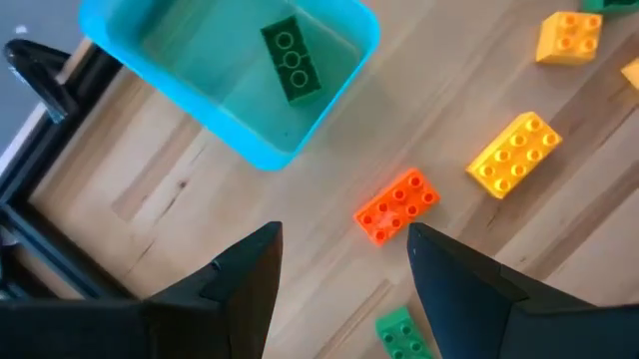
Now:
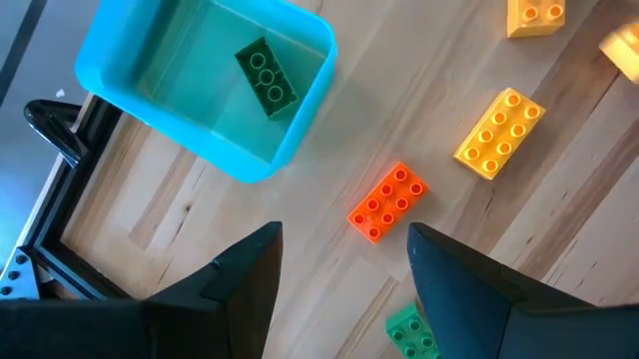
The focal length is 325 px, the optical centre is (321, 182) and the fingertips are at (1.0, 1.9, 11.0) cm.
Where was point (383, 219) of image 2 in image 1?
[391, 223]
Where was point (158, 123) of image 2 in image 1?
[162, 85]
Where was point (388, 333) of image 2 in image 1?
[379, 335]
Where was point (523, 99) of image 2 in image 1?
[544, 125]
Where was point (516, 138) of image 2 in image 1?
[531, 162]
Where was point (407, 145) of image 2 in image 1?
[423, 151]
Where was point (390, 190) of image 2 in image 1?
[403, 196]
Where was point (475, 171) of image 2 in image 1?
[487, 188]
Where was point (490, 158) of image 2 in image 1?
[504, 177]
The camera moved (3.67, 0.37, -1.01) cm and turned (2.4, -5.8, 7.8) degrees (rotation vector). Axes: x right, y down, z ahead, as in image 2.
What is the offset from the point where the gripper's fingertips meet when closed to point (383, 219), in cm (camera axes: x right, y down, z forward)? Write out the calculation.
Match in image 1: (391, 223)
Lens distortion: small
With the camera's turn undone = (391, 223) rotated by (-2.4, 5.8, -7.8) degrees = (433, 226)
Parallax in x = 433 - 383 = 50 px
Pixels from centre = 433 - 321 = 112 px
Depth = (focal length * move right - pixels from centre * move ahead) / parallax = (325 * 3.67 - 112 * (-1.01)) / 50 = (1192.75 - (-113.12)) / 50 = 1305.87 / 50 = 26.1 cm
Right of the camera = (x - centre x) * depth / focal length = (383 - 321) * 26.1 / 325 = 5.0 cm
Down from the camera = (y - centre y) * depth / focal length = (219 - 182) * 26.1 / 325 = 3.0 cm
Offset = (right, down, depth) - fingertips = (5.0, 3.0, 26.1) - (1.0, 1.9, 11.0) = (4.0, 1.1, 15.1) cm
If I closed now, would that point be between the fingertips? no
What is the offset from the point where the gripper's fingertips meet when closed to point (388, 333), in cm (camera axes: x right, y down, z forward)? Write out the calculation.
Match in image 1: (379, 335)
Lens distortion: small
With the camera's turn undone = (379, 335) rotated by (-2.4, 5.8, -7.8) degrees = (438, 344)
Parallax in x = 438 - 388 = 50 px
Pixels from centre = 438 - 321 = 117 px
Depth = (focal length * move right - pixels from centre * move ahead) / parallax = (325 * 3.67 - 117 * (-1.01)) / 50 = (1192.75 - (-118.17)) / 50 = 1310.92 / 50 = 26.2 cm
Right of the camera: about 5.5 cm
Down from the camera: about 12.3 cm
Offset = (right, down, depth) - fingertips = (5.5, 12.3, 26.2) - (1.0, 1.9, 11.0) = (4.5, 10.4, 15.2) cm
If I closed now, would that point be between the fingertips? no
